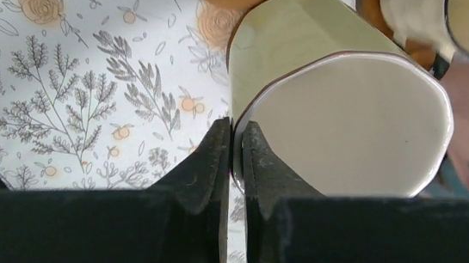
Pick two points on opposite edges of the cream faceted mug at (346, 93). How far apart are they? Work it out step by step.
Actual size ~ 8.0 cm
Endpoints: (232, 91), (446, 95)
Size in the image = sqrt((446 - 232)**2 + (95 - 91)**2) = 214 px
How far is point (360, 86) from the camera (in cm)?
17.7
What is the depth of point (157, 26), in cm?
30.4
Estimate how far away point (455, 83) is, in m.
0.310
